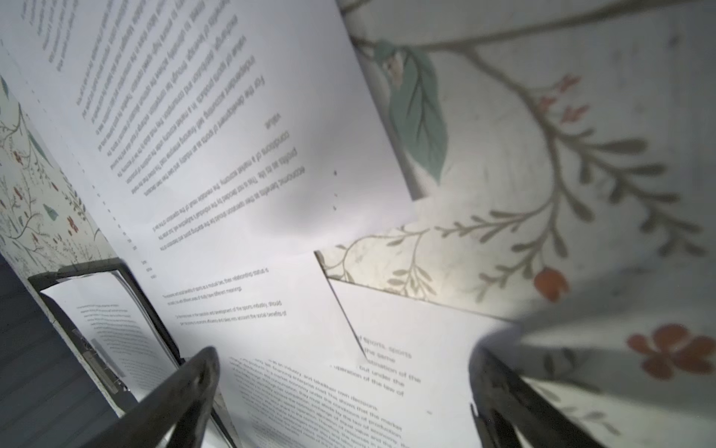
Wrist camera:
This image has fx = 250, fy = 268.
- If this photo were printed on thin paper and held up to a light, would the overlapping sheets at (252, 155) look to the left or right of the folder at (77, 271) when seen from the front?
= right
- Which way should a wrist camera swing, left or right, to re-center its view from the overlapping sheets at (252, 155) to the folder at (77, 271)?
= left
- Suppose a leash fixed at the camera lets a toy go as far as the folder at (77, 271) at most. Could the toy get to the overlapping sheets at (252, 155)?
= yes
